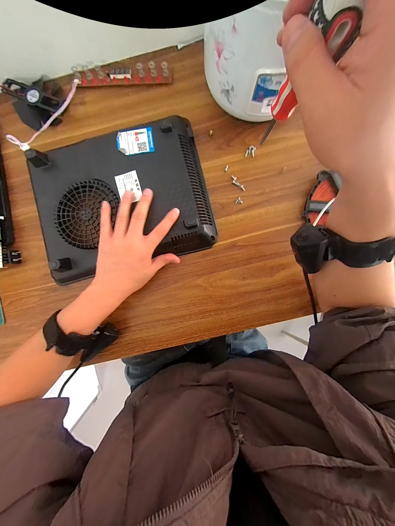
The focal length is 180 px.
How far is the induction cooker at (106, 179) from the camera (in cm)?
34.0
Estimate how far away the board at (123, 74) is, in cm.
36.6
